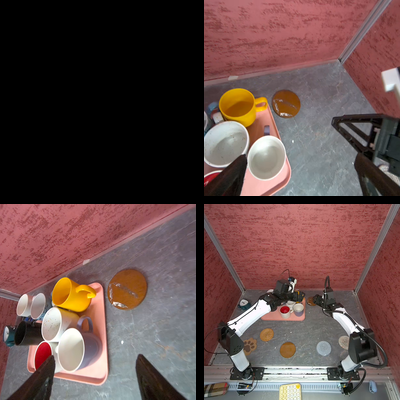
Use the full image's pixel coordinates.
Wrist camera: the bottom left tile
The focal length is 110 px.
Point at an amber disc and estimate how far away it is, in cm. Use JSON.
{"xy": [127, 288], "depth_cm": 29.9}
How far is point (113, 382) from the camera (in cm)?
26.7
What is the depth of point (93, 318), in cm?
34.6
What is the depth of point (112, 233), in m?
0.363
